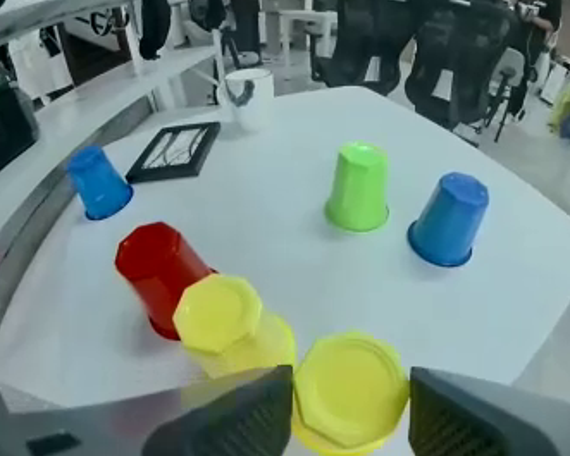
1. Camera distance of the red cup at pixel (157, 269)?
17 cm
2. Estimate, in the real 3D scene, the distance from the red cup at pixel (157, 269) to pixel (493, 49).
147 cm
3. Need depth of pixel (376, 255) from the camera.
24 cm
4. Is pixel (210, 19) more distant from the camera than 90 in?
no
